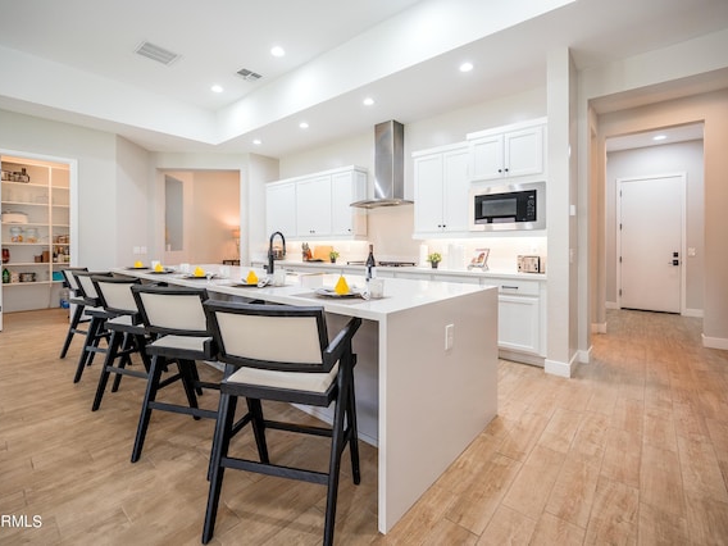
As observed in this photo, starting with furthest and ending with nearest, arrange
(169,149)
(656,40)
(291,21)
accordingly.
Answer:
(169,149)
(291,21)
(656,40)

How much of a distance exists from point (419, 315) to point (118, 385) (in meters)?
2.61

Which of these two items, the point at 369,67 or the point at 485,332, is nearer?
the point at 485,332

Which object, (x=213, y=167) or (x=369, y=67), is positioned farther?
(x=213, y=167)

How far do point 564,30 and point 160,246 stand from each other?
6.72 meters

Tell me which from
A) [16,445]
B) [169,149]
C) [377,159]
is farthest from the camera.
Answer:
[169,149]

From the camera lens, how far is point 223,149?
630 cm

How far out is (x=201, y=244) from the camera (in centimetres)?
899

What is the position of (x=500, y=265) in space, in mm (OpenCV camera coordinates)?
(1612, -84, 4280)

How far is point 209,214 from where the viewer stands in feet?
29.9

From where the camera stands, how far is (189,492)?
164cm

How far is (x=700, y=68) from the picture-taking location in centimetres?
302

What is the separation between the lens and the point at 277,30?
370 cm

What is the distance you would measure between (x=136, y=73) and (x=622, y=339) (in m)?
7.11

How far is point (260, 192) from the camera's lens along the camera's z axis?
22.0 feet

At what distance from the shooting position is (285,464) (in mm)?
1870

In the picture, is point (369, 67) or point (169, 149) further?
point (169, 149)

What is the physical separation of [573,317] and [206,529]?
3.36 metres

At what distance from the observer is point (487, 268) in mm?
4184

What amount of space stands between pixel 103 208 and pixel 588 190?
653cm

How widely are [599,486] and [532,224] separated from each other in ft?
7.98

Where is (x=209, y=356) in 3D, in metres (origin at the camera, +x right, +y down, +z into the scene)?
(-0.64, 0.35, 1.48)

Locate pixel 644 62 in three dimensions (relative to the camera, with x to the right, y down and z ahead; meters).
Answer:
(2.50, -1.89, 3.25)
